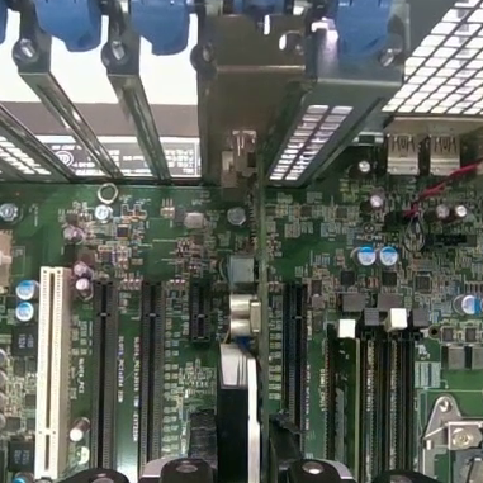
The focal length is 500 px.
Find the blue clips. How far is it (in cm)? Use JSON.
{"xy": [161, 1], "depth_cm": 10.0}
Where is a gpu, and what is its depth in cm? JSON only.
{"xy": [244, 394], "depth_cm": 13.7}
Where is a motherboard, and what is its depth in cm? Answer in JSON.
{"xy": [472, 242], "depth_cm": 22.2}
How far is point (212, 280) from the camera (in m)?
0.22
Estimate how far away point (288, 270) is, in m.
0.22
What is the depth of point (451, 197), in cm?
22.0
